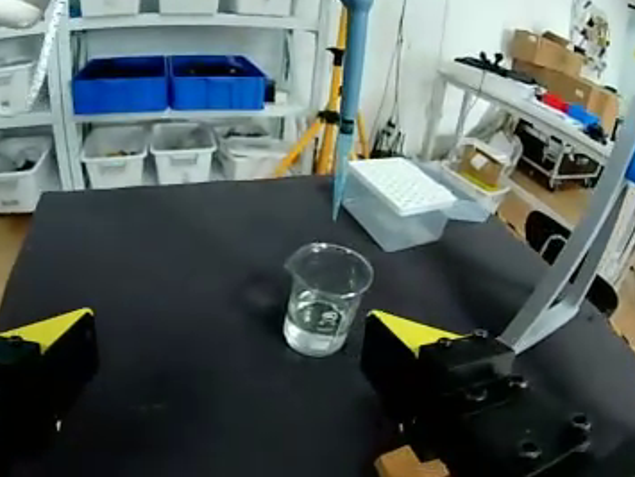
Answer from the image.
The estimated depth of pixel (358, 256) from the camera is 0.32 metres.
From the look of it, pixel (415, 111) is 2.72 metres from the camera.
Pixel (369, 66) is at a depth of 2.32 metres.
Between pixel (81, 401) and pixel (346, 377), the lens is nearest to pixel (81, 401).
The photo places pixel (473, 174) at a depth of 2.10 metres.
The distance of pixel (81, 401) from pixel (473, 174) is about 2.23 metres.
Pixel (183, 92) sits 1.38 metres from the camera.
